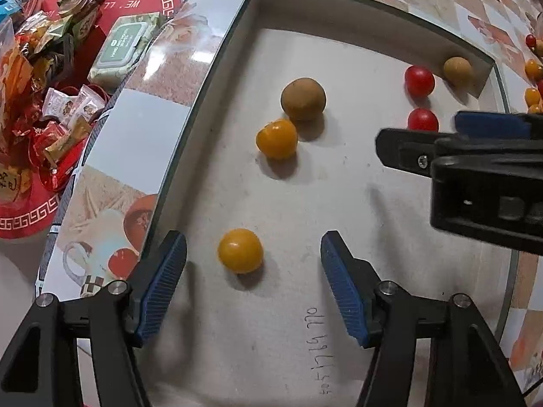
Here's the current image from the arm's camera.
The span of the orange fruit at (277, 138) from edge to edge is 2.2 cm.
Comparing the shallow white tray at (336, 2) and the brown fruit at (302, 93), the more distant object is the shallow white tray.
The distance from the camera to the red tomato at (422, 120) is 13.3 cm.
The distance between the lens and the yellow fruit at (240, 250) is 11.7 cm.
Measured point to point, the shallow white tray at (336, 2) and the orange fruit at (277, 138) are 12.1 cm apart.
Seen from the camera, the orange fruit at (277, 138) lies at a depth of 13.3 cm.
